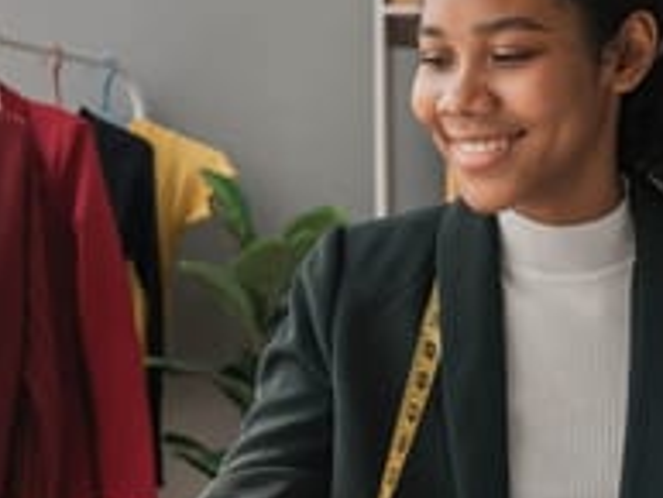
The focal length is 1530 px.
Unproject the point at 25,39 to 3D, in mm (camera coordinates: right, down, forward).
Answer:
(-709, -487, 3604)

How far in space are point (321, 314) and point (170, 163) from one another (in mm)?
1794

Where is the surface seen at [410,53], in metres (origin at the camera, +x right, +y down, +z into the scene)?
(0.18, -0.44, 3.48)

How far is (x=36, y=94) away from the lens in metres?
3.58

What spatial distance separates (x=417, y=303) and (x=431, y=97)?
205mm

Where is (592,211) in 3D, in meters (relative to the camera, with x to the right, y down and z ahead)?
(0.27, -0.04, 1.58)

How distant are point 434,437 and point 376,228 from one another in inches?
10.0

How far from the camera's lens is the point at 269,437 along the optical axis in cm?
151

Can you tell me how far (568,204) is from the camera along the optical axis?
1561 millimetres

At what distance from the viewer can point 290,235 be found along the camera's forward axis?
310cm

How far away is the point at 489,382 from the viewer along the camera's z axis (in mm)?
1457

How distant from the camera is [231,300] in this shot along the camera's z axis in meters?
3.10

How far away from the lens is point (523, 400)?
1490 mm

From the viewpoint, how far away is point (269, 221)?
3.55m

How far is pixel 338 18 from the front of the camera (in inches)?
141

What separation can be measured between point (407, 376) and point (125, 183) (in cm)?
157
